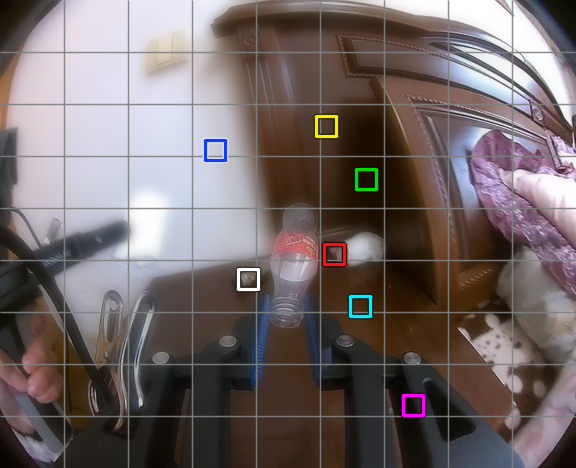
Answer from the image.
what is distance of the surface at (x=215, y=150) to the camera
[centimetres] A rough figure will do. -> 34
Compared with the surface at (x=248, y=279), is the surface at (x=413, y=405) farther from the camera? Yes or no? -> no
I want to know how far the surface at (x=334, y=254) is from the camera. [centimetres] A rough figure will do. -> 35
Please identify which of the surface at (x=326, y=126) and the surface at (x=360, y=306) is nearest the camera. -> surface at (x=360, y=306)
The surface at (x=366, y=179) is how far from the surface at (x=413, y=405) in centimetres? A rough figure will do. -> 37
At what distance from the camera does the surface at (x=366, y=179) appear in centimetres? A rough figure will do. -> 36
